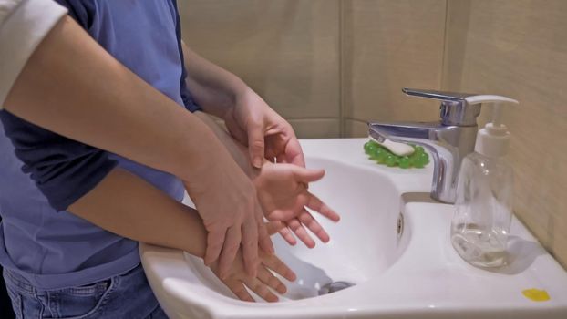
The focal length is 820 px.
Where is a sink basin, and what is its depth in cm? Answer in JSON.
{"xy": [345, 233], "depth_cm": 116.6}
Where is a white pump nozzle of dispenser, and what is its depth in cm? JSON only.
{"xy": [493, 129], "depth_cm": 84.2}
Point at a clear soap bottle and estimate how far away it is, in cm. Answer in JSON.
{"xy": [484, 194], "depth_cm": 89.7}
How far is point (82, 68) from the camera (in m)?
0.715
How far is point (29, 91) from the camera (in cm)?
70.1
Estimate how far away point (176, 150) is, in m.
0.779
